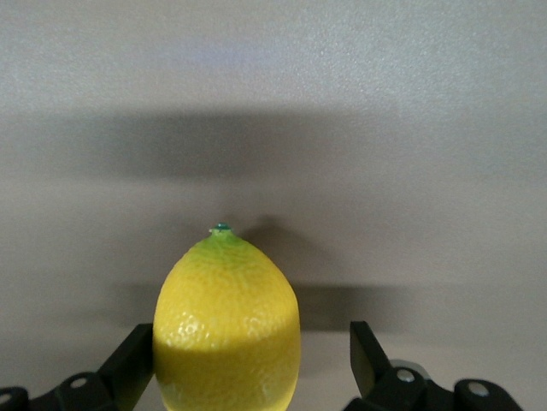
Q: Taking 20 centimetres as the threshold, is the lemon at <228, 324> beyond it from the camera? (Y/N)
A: N.
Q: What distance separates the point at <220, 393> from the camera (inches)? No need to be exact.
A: About 4 inches.
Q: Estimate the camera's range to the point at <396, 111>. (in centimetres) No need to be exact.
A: About 14 centimetres.
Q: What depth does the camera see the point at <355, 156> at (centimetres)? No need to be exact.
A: About 15 centimetres.
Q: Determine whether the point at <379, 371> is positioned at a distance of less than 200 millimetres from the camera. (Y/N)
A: Y.
